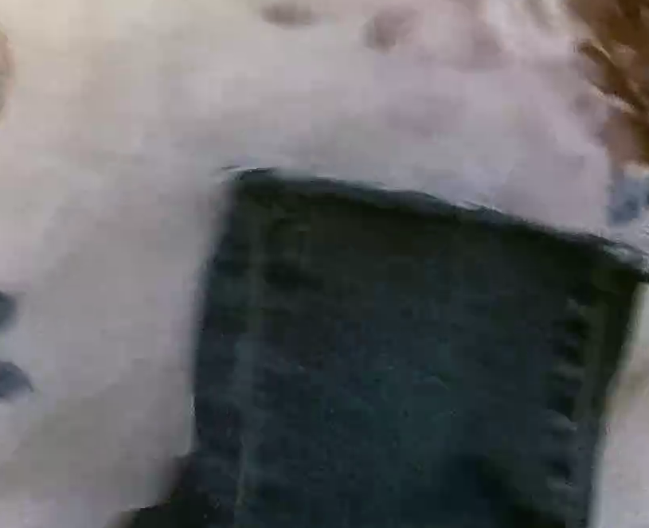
how far is it the jeans at pixel 400,404 to the blanket at pixel 98,117
(A) 22.8cm
(B) 8.8cm
(C) 36.5cm
(D) 14.2cm
Answer: B
If I'm looking through this camera, how far away is the jeans at pixel 400,404?
(A) 15.6cm
(B) 24.1cm
(C) 10.1cm
Answer: C
At what distance from the camera does point 285,146 appear?
(A) 10.1cm
(B) 16.1cm
(C) 6.3cm
(D) 25.7cm
Answer: A
Is point 36,353 less than 20cm out from the lens?
(A) No
(B) Yes
Answer: B
Would you say point 643,364 or the blanket at pixel 98,117 is farther from the camera?
(A) point 643,364
(B) the blanket at pixel 98,117
Answer: A
Depth reading at point 179,334?
(A) 9.4cm
(B) 5.0cm
Answer: A
How much distance separates the camera from point 88,350?
(A) 9.0cm
(B) 17.9cm
Answer: A
Tell me the distance from the camera to point 628,150.
(A) 18.3cm
(B) 12.0cm
Answer: B
